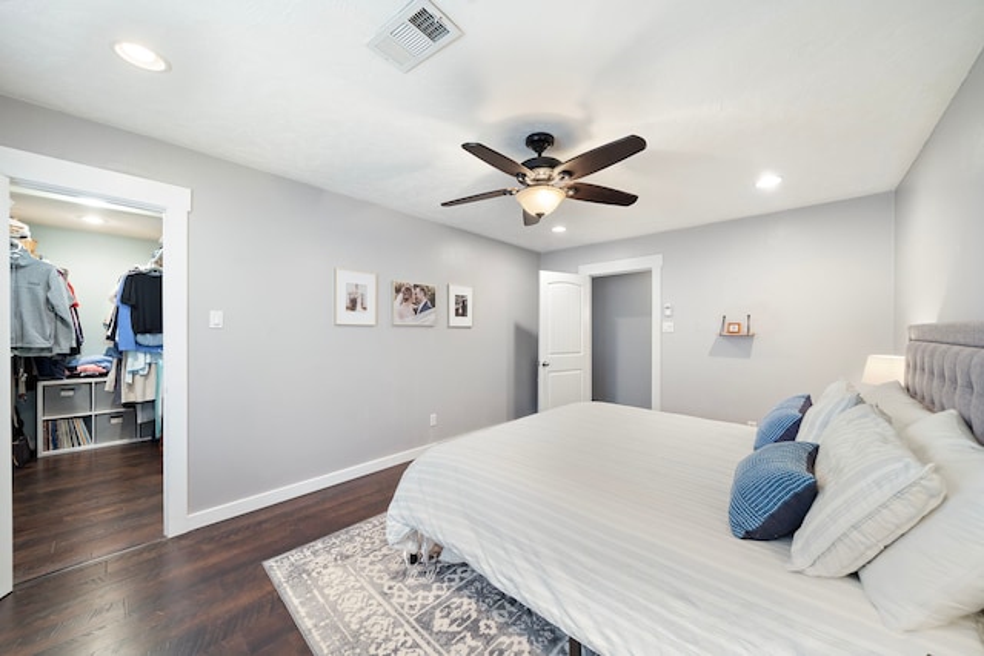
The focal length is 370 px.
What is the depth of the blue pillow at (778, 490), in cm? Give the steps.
Edge pixels: (773, 443), (773, 540)
True size: about 29.6 cm
Size in pixels = 540 - 443 = 97 px
Depth = focal length * true size / size in pixels = 370 * 29.6 / 97 = 112.9 cm
